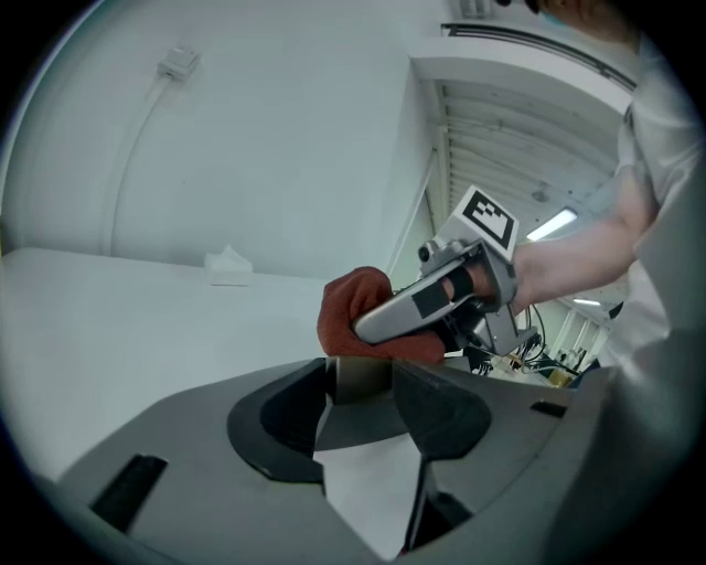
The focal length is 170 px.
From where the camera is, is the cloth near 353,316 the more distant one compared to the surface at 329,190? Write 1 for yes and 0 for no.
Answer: 0
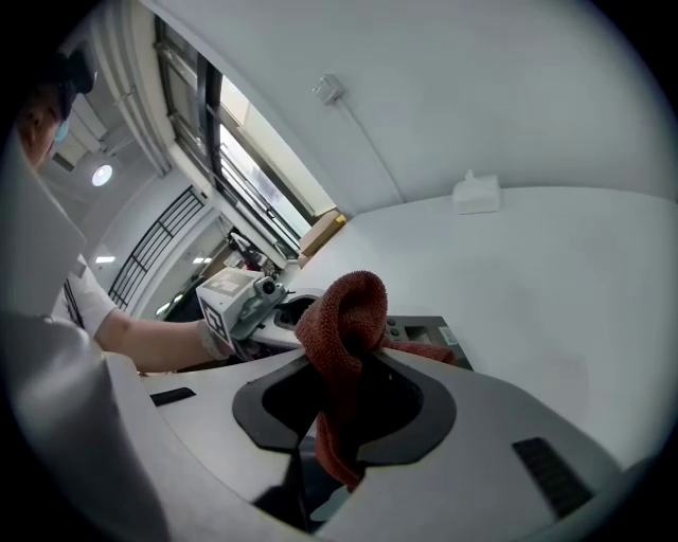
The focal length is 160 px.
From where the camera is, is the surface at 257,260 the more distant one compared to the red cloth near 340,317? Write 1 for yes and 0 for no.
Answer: 1
